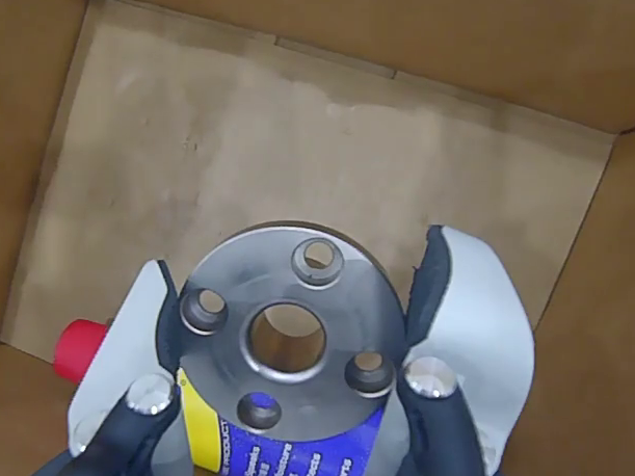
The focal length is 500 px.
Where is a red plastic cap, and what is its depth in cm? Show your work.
Position in the image: (77, 345)
Edge pixels: (61, 376), (90, 321)
Apparent size = √((90 − 61)² + (376 − 321)²) = 62 px
Actual size ≈ 3.0 cm
Distance = focal length × actual size / apparent size = 500 × 3.0 / 62 = 24.2 cm
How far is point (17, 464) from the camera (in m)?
0.205
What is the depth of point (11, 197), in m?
0.273
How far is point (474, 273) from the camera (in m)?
0.098
